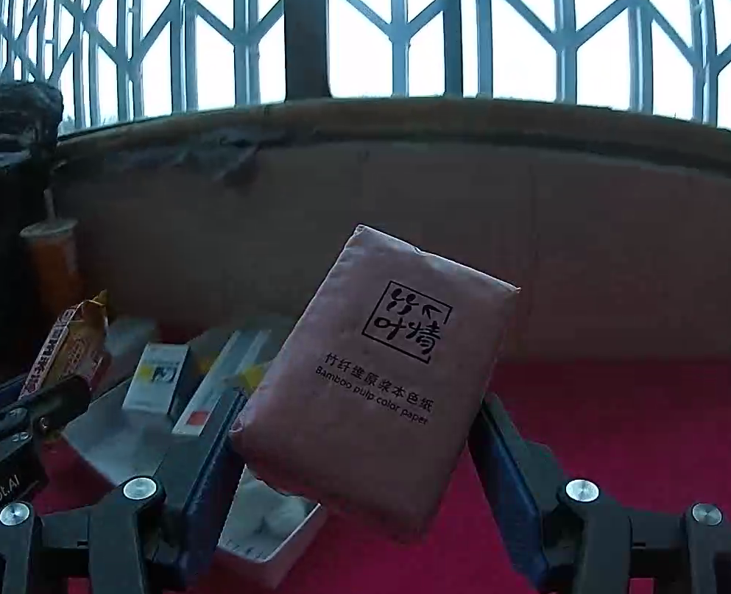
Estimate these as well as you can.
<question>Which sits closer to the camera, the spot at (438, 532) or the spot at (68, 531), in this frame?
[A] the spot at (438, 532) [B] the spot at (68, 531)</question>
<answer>B</answer>
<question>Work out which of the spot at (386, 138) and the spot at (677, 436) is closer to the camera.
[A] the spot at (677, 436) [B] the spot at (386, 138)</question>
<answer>A</answer>
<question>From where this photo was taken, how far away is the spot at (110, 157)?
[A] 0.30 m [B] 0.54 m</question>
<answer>B</answer>
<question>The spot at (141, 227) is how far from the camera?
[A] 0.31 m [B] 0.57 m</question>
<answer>B</answer>
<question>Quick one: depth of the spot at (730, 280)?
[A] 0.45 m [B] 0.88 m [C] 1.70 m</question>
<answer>A</answer>
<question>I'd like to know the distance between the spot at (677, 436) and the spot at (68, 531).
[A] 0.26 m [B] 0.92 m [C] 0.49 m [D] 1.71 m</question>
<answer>C</answer>
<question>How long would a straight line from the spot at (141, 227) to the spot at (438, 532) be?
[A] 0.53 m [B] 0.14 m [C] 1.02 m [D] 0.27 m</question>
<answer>A</answer>
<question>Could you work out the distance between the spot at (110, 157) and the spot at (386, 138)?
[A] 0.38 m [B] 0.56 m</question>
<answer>A</answer>
